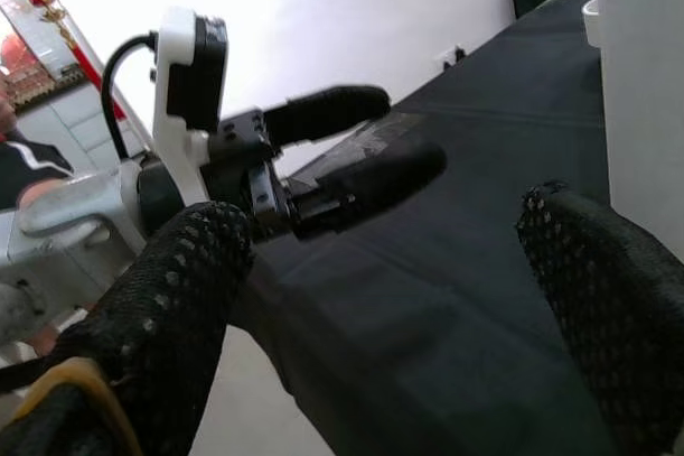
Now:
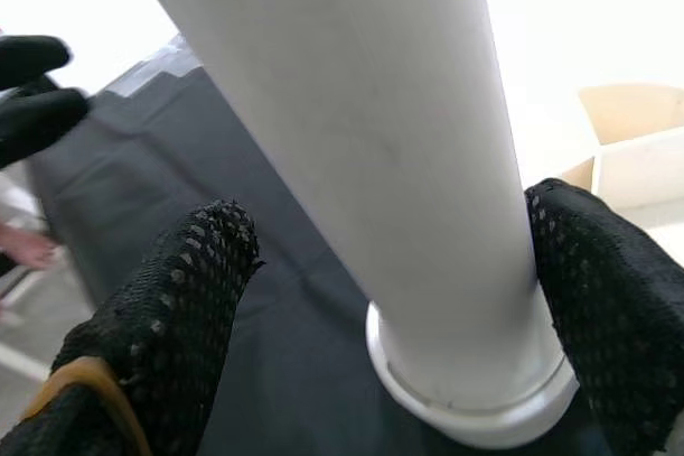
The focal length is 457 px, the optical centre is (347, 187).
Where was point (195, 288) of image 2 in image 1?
on the gripper
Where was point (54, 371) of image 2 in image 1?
on the gripper
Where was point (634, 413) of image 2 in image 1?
on the gripper
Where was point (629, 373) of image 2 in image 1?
on the gripper
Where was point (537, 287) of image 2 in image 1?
on the gripper
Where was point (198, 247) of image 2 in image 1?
on the gripper
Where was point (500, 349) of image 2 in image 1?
out of view
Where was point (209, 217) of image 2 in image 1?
on the gripper
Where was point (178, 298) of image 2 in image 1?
on the gripper
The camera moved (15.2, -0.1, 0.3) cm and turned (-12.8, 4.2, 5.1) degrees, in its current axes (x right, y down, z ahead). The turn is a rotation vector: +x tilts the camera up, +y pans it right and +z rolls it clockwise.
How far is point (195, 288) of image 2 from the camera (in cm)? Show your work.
In image 1: it moves with the camera, so can't triangulate
Depth by eye ≈ 7.1 cm
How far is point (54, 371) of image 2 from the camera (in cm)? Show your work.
In image 1: it moves with the camera, so can't triangulate
Depth by eye ≈ 5.7 cm
